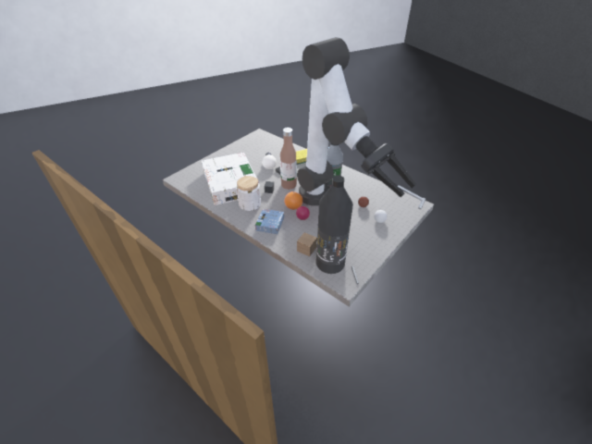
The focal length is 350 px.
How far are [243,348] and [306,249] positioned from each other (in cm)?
46.6

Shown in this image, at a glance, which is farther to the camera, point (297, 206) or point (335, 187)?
point (297, 206)

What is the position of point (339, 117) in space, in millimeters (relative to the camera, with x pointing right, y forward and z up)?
(116, 955, 283)

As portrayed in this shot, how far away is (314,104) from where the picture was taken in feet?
3.385

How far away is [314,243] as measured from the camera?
1.092 metres

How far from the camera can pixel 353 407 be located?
1382mm

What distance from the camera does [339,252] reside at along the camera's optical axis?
0.984m

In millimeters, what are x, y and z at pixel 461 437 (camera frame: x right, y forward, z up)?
(607, 1303, -794)

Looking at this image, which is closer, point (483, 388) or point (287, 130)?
point (287, 130)

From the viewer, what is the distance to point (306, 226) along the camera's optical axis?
119.3 centimetres

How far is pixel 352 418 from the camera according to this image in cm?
135.3

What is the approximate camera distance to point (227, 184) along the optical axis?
126.8 centimetres

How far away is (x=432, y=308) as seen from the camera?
171.1 cm

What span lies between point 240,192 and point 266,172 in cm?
25.7

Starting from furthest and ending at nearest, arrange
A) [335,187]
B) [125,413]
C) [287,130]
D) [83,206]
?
[125,413] > [287,130] > [83,206] > [335,187]

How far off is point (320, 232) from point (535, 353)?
1.258 metres

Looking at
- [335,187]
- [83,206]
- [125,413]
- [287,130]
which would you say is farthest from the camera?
[125,413]

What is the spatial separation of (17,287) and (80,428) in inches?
35.45

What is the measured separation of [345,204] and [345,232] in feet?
0.298

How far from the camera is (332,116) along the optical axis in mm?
965

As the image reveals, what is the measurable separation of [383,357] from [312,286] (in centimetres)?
48.1

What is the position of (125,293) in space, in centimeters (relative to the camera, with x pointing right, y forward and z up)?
(-60.8, 126.4, -25.6)
